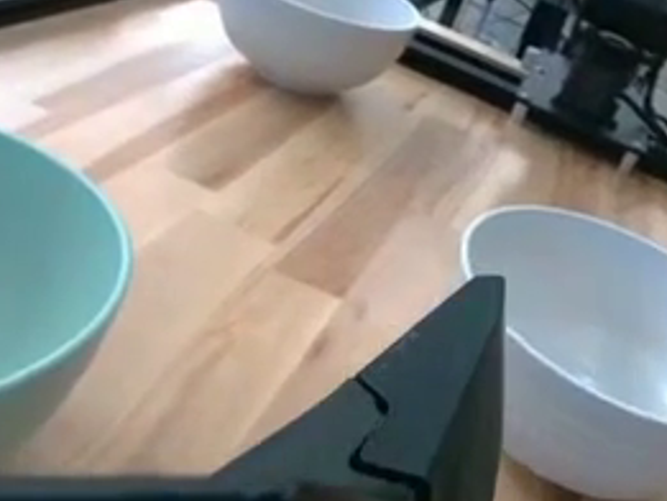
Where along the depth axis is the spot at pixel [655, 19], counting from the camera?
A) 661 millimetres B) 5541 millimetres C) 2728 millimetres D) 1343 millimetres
A)
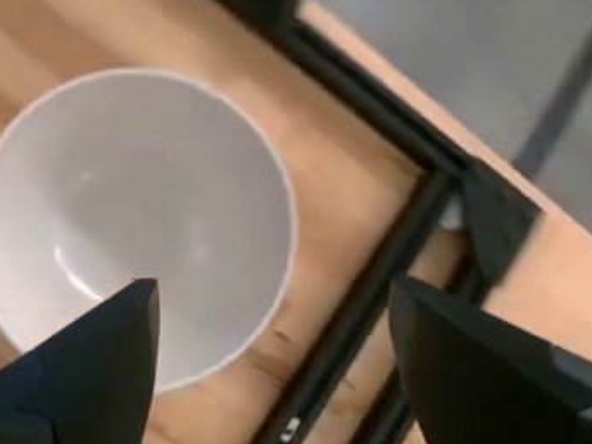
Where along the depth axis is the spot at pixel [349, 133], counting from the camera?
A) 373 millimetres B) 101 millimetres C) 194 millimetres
A)
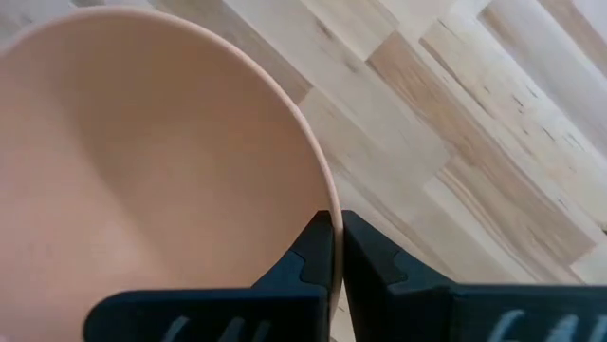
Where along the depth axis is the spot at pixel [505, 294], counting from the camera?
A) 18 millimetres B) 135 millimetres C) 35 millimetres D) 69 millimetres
C)
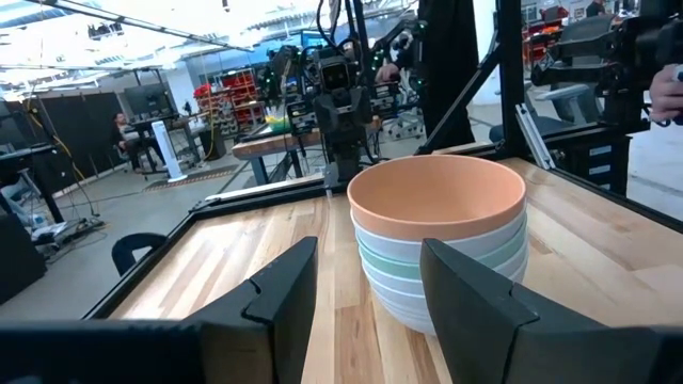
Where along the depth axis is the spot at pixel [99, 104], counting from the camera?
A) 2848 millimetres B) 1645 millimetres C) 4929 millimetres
C)
